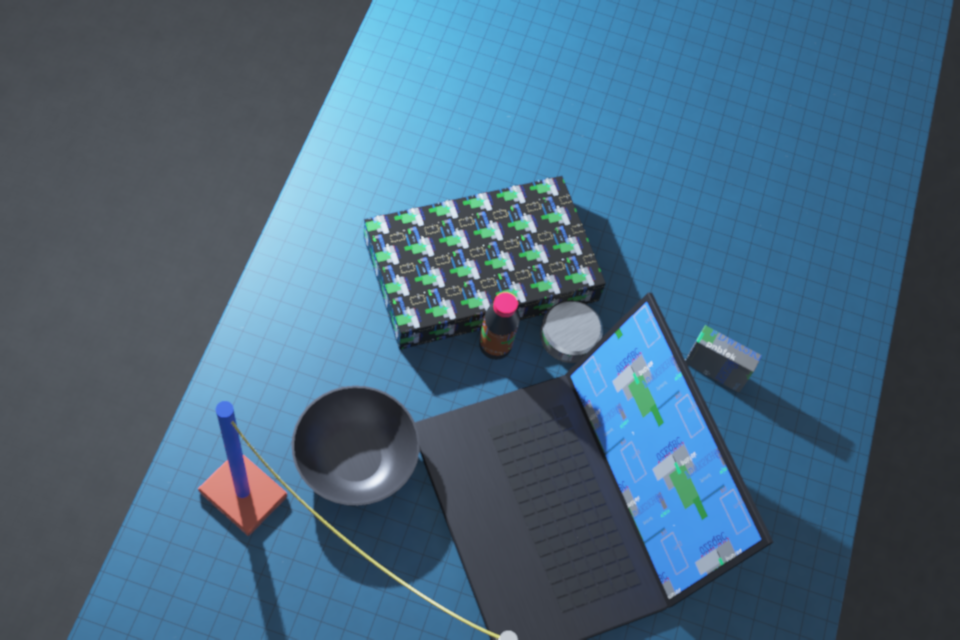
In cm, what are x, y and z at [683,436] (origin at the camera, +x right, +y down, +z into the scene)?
(25.2, 14.5, 154.8)

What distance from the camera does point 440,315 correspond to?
5.602ft

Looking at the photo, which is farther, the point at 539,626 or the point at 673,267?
the point at 673,267

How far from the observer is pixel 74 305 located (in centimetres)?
260.6

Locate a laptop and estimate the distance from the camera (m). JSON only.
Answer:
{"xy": [592, 490], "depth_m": 1.660}

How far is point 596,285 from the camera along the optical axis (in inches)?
69.02

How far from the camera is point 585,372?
169.6 cm

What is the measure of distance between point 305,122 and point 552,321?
1.315 m

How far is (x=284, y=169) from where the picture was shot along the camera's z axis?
2.806 metres

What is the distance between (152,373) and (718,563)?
1427 mm

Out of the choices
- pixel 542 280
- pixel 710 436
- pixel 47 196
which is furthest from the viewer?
pixel 47 196

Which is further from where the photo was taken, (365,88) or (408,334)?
(365,88)

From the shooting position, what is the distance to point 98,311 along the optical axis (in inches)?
102.58

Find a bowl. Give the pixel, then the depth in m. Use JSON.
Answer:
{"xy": [355, 445], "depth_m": 1.665}

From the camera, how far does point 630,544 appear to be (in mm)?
1632

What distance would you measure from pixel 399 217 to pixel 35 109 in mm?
1409

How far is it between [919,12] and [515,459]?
109.1 cm

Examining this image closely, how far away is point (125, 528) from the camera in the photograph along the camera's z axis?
1589 millimetres

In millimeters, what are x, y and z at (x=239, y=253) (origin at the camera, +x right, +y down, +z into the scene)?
(-520, -144, 2699)
